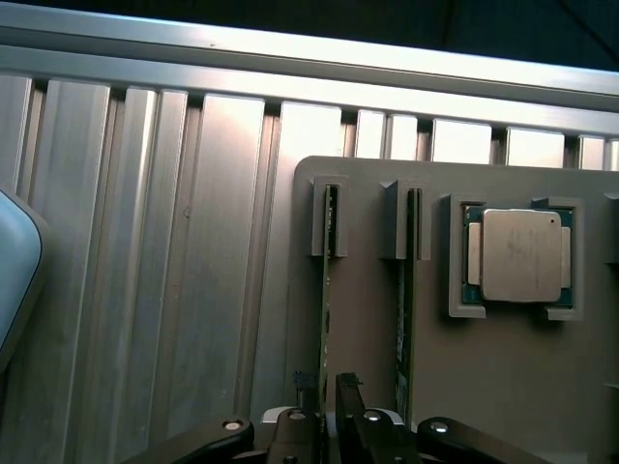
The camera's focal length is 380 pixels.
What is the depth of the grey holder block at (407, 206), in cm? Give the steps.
Actual size ≈ 3.3 cm
Edge pixels: (407, 180), (407, 256)
Size in the image = 256 − 180 = 76 px
Depth = focal length × actual size / size in the image = 380 × 3.3 / 76 = 16.5 cm
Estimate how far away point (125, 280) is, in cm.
19.0
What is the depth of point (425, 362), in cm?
18.3
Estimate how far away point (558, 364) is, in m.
0.187
